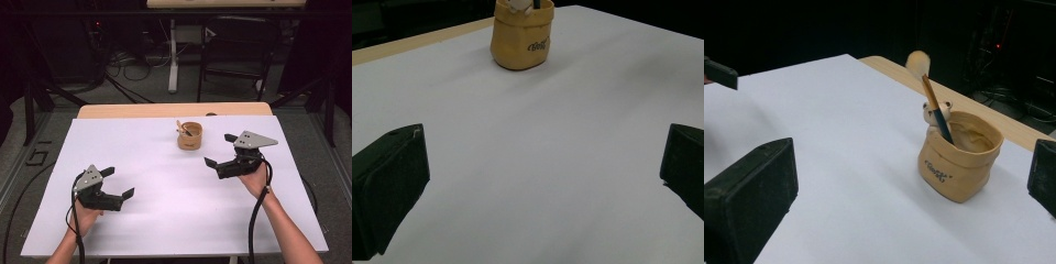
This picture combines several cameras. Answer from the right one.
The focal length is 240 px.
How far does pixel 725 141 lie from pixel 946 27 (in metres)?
1.474

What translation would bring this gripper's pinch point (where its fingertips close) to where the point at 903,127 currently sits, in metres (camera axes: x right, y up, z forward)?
(0.024, 0.014, 0.271)

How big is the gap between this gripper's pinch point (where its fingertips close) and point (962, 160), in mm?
135

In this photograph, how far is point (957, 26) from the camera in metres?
1.454

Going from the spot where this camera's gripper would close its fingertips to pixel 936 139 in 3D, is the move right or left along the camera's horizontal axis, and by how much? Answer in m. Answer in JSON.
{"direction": "right", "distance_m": 0.044}

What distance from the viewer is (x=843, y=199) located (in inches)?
10.66

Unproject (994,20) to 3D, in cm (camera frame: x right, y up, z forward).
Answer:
(81.5, 79.1, 164.5)

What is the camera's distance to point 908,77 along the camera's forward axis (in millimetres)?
574

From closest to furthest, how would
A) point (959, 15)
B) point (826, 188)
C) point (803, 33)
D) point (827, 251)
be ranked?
point (827, 251), point (826, 188), point (803, 33), point (959, 15)

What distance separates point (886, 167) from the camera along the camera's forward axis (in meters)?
0.310

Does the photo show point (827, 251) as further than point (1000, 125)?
No

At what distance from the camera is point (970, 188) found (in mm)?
251

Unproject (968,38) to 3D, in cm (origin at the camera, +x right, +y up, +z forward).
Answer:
(55.1, 58.4, 145.4)

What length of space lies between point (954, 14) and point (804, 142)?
1415 millimetres

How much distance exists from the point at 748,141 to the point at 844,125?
0.138 m

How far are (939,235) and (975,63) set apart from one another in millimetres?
1768

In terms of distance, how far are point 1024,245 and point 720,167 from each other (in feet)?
1.172

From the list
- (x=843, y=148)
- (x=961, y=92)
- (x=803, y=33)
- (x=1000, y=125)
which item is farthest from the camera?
(x=961, y=92)

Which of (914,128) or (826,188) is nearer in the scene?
(826,188)

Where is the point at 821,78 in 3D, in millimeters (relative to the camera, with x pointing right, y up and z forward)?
(-125, 114, 518)

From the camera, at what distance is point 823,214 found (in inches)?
10.04

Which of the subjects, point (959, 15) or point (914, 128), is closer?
point (914, 128)

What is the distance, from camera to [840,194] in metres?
0.277

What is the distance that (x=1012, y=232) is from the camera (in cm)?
23.7

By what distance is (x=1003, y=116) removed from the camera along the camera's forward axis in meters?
0.448

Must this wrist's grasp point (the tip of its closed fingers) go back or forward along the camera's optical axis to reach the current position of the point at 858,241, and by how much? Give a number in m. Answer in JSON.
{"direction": "forward", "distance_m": 0.120}

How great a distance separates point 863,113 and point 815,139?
9.7 cm
